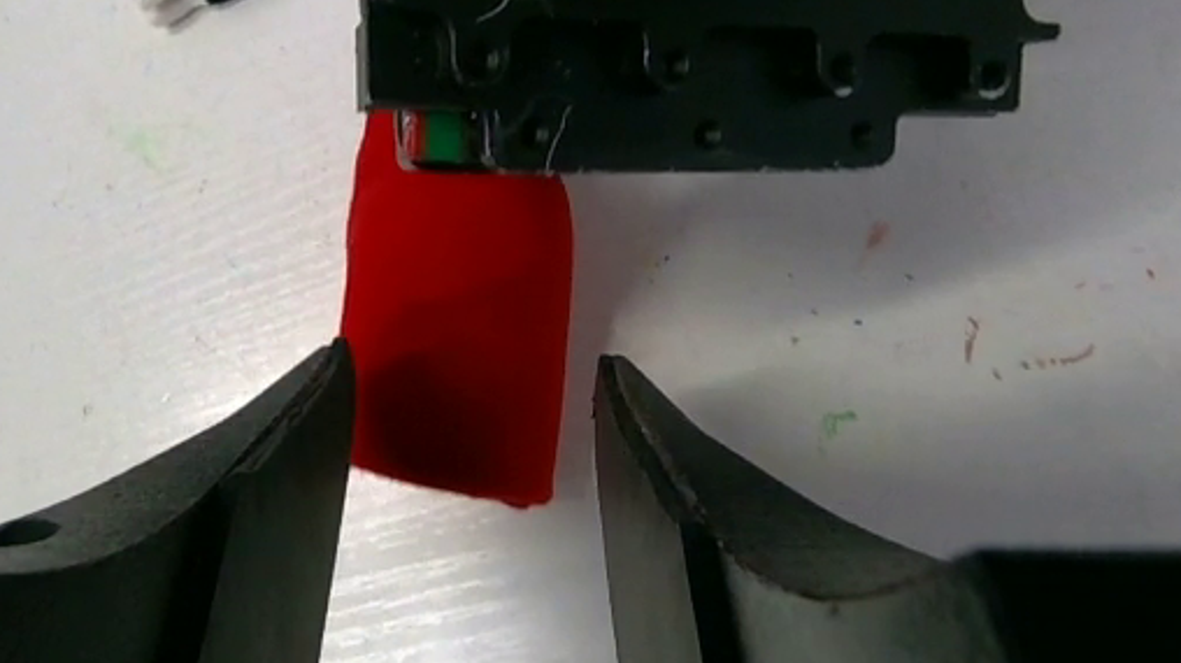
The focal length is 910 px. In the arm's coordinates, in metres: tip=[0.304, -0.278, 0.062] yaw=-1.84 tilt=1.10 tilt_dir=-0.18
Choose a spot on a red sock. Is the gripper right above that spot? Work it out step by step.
Red sock: at (491, 317)
Spot straight below the gripper: (474, 372)
Offset right in the image ≈ 0.004 m
Offset up in the image ≈ 0.008 m
Image right, in the arm's axes = (cos(yaw), sin(yaw)) = (cos(-1.84), sin(-1.84)) = (-0.266, -0.964)
Image up, in the arm's axes = (-sin(yaw), cos(yaw)) = (0.964, -0.266)
Move = offset right * image right + offset up * image up = 0.004 * (-0.266, -0.964) + 0.008 * (0.964, -0.266) = (0.007, -0.006) m
Goal = tip + move = (0.304, -0.278) + (0.007, -0.006) = (0.311, -0.284) m
Distance to move = sqrt(0.007^2 + (-0.006)^2) = 0.009 m
Lined up (within 0.02 m)? 0.009 < 0.02, so yes
